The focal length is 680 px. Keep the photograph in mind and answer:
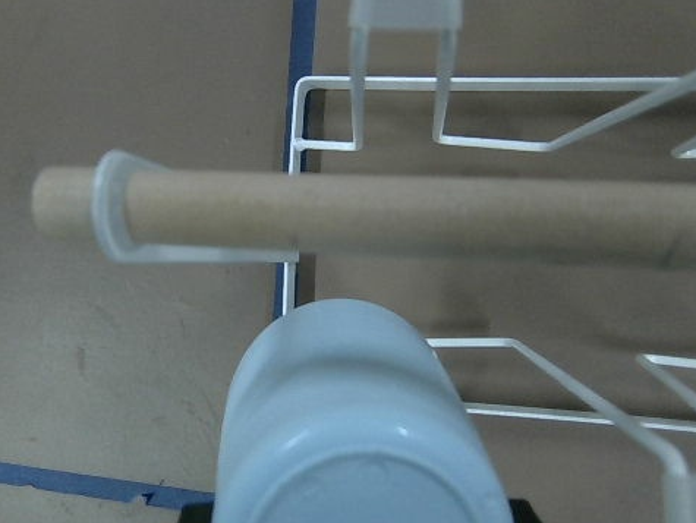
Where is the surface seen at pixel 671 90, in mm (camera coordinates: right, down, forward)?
(125, -66, 271)

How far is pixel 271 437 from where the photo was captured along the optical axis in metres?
0.132

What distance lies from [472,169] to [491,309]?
0.058 m

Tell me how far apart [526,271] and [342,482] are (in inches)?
6.66

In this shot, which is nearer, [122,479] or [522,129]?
[522,129]

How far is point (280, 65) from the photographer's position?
290 millimetres

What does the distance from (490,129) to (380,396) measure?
0.562 feet

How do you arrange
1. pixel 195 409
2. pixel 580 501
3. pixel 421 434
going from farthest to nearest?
1. pixel 195 409
2. pixel 580 501
3. pixel 421 434

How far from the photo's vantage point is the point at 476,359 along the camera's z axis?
0.279 metres

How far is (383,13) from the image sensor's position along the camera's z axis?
0.128 metres

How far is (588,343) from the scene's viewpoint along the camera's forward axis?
273 mm

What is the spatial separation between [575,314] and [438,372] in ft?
0.414

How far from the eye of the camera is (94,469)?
0.300 metres

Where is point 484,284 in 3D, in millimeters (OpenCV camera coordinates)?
(55, 10, 279)

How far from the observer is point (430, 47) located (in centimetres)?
28.3

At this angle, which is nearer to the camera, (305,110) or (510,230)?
(510,230)

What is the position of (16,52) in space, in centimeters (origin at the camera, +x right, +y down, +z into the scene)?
(-15.3, -9.7, 30.7)

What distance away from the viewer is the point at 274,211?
11.2cm

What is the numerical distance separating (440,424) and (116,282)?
20.7 centimetres

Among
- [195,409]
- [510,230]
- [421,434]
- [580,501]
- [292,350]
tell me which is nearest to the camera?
[510,230]

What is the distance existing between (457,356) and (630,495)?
85 mm

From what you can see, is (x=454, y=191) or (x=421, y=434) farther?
(x=421, y=434)

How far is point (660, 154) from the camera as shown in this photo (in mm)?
272
